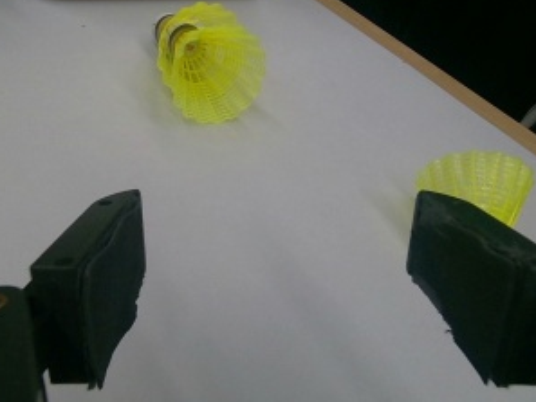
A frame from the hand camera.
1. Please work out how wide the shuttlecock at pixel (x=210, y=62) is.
Roughly 6.5 centimeters.
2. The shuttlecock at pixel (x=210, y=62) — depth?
Roughly 27.0 centimeters.
